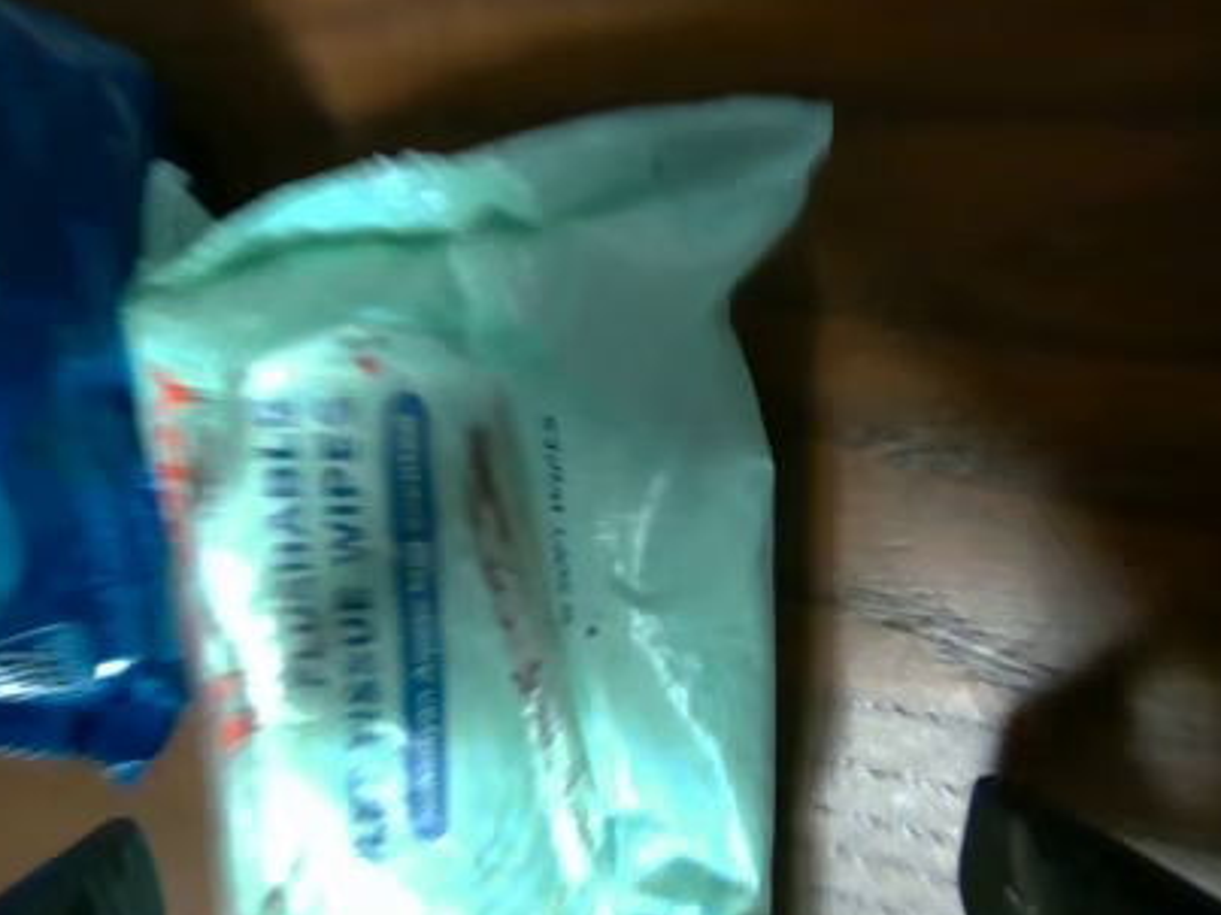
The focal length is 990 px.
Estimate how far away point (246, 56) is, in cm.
12.6
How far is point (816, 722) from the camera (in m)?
0.11
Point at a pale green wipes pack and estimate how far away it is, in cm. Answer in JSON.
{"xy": [465, 459], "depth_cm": 9.1}
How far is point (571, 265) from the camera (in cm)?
9.0
